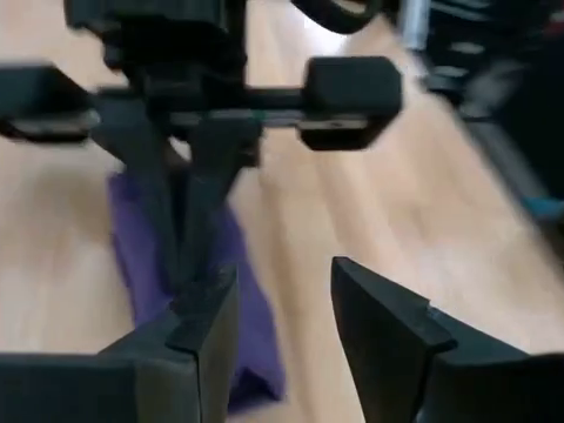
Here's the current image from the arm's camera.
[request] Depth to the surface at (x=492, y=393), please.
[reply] 0.048 meters.
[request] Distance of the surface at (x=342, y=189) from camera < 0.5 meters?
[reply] Yes.
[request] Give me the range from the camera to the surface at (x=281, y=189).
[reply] 0.272 meters.
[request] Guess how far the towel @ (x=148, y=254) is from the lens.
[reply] 0.167 meters.
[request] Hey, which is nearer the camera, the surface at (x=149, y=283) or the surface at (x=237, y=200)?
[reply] The surface at (x=149, y=283).
